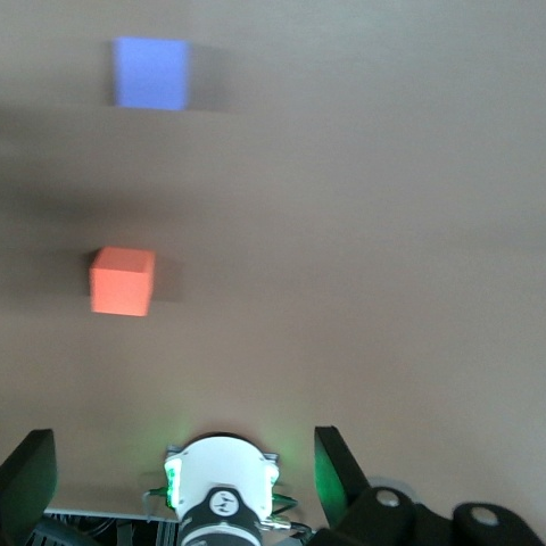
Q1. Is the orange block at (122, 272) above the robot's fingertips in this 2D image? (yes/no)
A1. Yes.

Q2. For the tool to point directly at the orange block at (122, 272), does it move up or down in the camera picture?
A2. up

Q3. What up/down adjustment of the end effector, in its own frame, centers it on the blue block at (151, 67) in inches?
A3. up by 9

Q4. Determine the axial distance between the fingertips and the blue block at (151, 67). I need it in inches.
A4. 10

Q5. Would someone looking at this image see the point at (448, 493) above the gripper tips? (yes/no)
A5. No.

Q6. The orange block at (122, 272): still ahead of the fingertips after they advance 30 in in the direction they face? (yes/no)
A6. No.

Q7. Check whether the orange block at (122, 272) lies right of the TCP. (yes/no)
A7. No.

